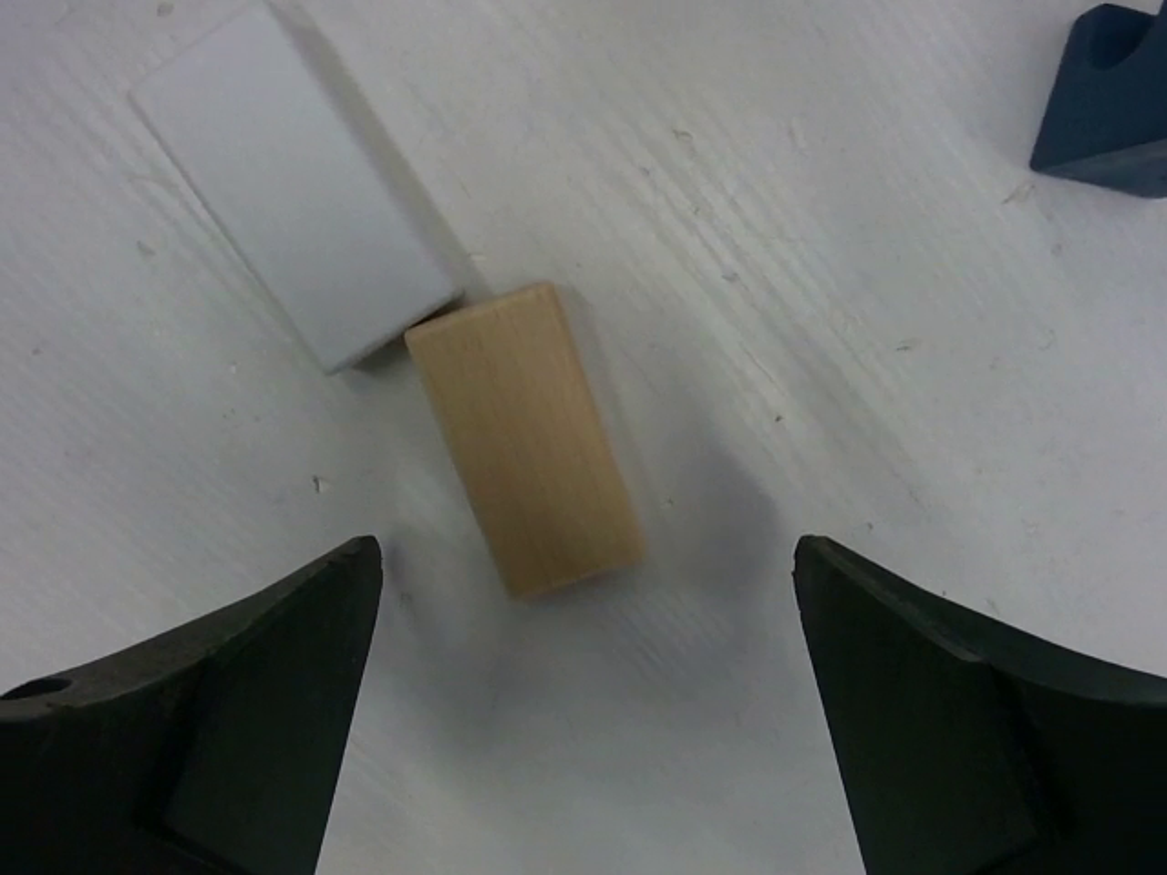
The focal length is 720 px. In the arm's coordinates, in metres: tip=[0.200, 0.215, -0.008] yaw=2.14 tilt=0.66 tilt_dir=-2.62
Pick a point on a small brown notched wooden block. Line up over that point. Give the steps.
Small brown notched wooden block: pixel (504, 381)
Spot straight below the gripper: (591, 535)
Error right in the picture ≈ -0.017 m
Error up in the picture ≈ 0.033 m
Picture right, in the arm's axes = (cos(yaw), sin(yaw)) = (cos(2.14), sin(2.14)) = (-0.539, 0.842)
Picture up, in the arm's axes = (-sin(yaw), cos(yaw)) = (-0.842, -0.539)
Move = error right × picture right + error up × picture up = -0.017 × (-0.539, 0.842) + 0.033 × (-0.842, -0.539) = (-0.019, -0.032) m
New position = tip + move = (0.200, 0.215) + (-0.019, -0.032) = (0.181, 0.183) m
Length of the move = √((-0.019)² + (-0.032)²) = 0.037 m
Lined up already (within 0.02 m)? 0.037 ≥ 0.02, so no
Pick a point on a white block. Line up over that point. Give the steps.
White block: pixel (245, 113)
Spot straight below the gripper: (591, 535)
Error right in the picture ≈ -0.060 m
Error up in the picture ≈ 0.080 m
Picture right, in the arm's axes = (cos(yaw), sin(yaw)) = (cos(2.14), sin(2.14)) = (-0.539, 0.842)
Picture up, in the arm's axes = (-sin(yaw), cos(yaw)) = (-0.842, -0.539)
Move = error right × picture right + error up × picture up = -0.060 × (-0.539, 0.842) + 0.080 × (-0.842, -0.539) = (-0.035, -0.094) m
New position = tip + move = (0.200, 0.215) + (-0.035, -0.094) = (0.165, 0.121) m
Length of the move = √((-0.035)² + (-0.094)²) = 0.100 m
Lined up already (within 0.02 m)? 0.100 ≥ 0.02, so no
